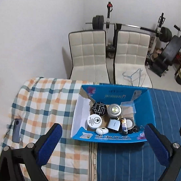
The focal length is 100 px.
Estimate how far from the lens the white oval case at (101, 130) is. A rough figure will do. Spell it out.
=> Three hundred ninety-nine millimetres
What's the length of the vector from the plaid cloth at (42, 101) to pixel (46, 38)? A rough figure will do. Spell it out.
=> Five hundred seventy millimetres
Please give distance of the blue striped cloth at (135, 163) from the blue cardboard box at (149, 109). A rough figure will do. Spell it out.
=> Two hundred fifty-nine millimetres
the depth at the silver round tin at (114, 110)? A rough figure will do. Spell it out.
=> Four hundred forty-four millimetres
